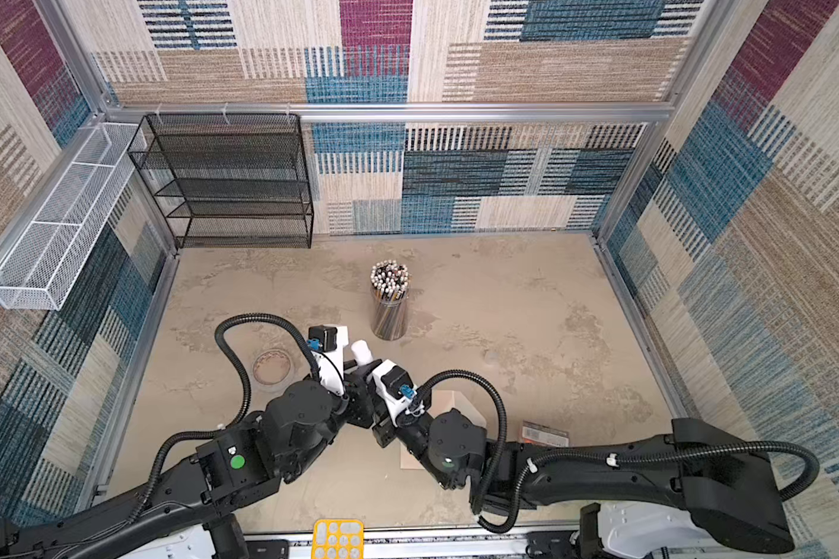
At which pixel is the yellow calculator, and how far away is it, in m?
(337, 553), 0.748 m
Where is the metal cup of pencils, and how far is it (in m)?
(389, 278), 0.892 m
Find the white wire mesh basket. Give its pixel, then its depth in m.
(37, 272), 0.713 m
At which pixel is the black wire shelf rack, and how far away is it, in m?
(218, 181), 1.115 m
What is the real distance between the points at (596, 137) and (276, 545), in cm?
107.4
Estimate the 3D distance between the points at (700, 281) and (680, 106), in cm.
36.7
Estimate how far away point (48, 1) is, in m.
0.769
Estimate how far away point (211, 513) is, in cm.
49.1
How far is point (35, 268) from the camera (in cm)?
71.5
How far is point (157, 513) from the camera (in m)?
0.461
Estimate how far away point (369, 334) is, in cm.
103.6
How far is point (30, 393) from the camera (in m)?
0.754
